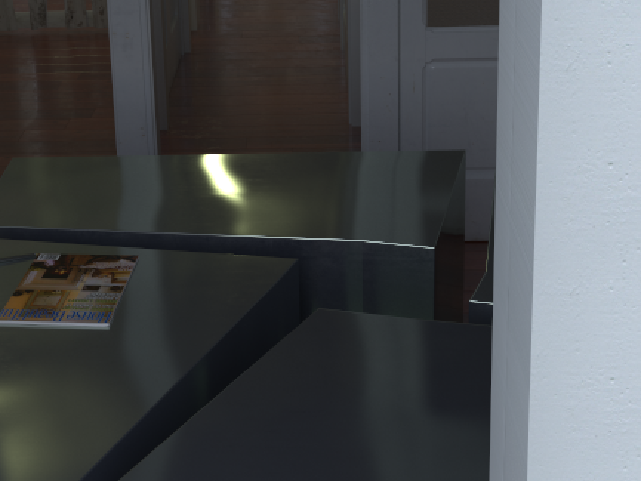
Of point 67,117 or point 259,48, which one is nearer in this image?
point 67,117

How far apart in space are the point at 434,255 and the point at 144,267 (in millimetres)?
608

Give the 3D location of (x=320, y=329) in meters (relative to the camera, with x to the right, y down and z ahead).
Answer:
(0.00, 0.16, 2.47)

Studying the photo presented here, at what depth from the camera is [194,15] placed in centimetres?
697

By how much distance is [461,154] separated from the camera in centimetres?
330

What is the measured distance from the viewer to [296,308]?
278cm

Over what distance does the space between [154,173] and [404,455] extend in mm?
1325

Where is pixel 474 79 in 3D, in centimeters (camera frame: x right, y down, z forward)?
(49, -52, 421)

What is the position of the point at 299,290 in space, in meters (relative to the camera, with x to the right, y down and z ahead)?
(-0.05, 0.11, 2.90)

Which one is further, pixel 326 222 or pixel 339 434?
pixel 326 222

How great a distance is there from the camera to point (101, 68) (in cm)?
636

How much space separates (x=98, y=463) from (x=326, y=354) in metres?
0.49

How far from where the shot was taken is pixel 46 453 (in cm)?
210

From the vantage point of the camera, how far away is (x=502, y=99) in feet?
3.88

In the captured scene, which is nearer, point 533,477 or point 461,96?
point 533,477

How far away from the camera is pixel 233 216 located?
296 centimetres

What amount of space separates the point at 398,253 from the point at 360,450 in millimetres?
782

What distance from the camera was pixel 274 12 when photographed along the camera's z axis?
7.33 meters

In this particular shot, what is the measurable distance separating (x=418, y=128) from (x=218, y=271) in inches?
67.1

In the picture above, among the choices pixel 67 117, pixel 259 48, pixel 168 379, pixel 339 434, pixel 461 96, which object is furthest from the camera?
pixel 259 48

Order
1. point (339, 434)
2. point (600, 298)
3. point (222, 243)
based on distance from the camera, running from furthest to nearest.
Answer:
point (222, 243) → point (339, 434) → point (600, 298)

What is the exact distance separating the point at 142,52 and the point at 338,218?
1.46 meters

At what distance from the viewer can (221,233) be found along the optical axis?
2875mm
